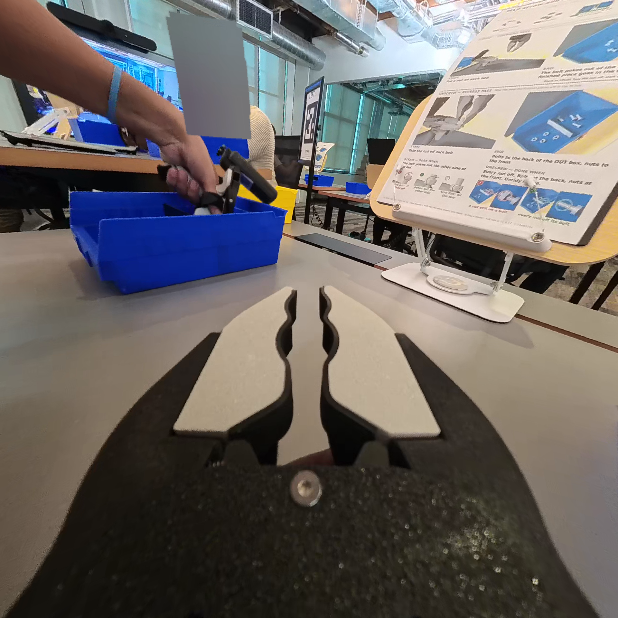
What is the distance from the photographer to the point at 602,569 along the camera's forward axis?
14.5cm

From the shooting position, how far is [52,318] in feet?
0.957

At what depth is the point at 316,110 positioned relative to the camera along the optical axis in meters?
1.092

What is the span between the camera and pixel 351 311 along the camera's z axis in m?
0.107

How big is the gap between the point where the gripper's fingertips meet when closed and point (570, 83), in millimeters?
486

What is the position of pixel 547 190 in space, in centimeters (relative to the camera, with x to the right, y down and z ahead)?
(30.3, -15.1, 33.0)

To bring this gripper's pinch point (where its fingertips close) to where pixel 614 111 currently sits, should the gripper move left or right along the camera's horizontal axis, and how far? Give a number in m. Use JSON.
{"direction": "right", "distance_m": 0.362}

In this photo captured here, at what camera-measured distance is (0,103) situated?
306.2 cm

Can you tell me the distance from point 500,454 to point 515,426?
227 mm

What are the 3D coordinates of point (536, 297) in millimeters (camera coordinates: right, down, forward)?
(442, -23, 504)

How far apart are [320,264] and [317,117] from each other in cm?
88.5

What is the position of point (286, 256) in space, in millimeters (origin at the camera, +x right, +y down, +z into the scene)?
(-49, -114, 566)

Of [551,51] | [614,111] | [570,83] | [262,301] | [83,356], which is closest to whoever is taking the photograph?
[262,301]

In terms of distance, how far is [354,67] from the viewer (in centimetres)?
496.4

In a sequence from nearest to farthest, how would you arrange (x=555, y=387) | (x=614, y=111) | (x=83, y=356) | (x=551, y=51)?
(x=83, y=356), (x=555, y=387), (x=614, y=111), (x=551, y=51)

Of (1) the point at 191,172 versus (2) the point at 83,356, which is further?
(1) the point at 191,172

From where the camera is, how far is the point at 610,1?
35.3 centimetres

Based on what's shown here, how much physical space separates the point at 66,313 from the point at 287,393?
1.180ft

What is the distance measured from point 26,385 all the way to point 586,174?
61.3 centimetres

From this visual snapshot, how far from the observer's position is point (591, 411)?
0.826 feet

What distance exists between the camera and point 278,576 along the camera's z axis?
3.9 cm

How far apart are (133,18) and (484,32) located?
540.4 centimetres

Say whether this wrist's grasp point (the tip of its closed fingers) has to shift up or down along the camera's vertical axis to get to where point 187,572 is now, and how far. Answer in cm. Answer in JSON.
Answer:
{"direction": "down", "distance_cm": 5.0}

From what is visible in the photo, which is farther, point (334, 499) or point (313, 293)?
point (313, 293)

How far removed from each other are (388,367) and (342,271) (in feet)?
1.475

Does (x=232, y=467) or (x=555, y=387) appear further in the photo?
(x=555, y=387)

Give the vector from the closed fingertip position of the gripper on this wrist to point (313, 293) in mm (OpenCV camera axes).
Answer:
(8, -15, 273)
